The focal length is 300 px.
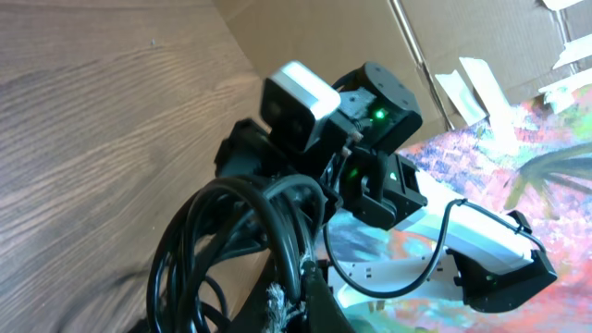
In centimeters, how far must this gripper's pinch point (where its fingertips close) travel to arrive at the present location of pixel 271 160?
12.4

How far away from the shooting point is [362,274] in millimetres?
474

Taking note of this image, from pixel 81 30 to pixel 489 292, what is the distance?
717 mm

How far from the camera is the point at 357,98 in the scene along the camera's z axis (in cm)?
23.6

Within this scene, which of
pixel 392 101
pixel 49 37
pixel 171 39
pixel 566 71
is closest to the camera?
pixel 392 101

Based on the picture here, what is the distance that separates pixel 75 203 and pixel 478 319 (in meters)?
1.409

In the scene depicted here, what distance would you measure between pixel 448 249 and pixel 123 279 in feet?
1.506

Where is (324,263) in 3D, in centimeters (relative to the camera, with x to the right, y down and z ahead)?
(4.6, 16.1, 50.3)

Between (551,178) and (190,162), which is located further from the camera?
(551,178)

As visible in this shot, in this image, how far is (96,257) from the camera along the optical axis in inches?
14.84

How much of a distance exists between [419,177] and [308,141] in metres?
0.201

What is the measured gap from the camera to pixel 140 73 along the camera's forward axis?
21.48 inches

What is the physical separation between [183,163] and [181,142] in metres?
0.042

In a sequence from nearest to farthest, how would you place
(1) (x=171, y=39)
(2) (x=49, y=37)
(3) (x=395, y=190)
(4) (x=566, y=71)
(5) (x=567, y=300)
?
(3) (x=395, y=190) → (2) (x=49, y=37) → (1) (x=171, y=39) → (4) (x=566, y=71) → (5) (x=567, y=300)

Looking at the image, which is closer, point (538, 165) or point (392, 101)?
point (392, 101)

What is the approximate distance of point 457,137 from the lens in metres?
0.926

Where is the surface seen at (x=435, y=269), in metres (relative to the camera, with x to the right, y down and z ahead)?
(0.202, 0.150, 0.436)

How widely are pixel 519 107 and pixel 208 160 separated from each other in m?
0.861

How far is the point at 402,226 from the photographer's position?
0.332m

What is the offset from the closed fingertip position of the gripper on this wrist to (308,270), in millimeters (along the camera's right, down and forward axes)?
(4, -5, -13)

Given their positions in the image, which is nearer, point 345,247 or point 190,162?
point 190,162

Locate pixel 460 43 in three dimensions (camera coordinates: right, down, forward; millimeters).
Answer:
(437, -332, 798)

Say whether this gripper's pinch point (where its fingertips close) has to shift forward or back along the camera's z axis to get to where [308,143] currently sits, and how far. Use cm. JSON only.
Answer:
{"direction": "forward", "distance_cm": 9.7}

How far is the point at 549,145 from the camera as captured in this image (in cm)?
87.0

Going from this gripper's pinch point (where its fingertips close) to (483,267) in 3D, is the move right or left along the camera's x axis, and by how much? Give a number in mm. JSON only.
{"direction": "right", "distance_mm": 246}

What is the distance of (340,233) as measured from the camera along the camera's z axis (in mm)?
1195

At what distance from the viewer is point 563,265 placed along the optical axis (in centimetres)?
100.4
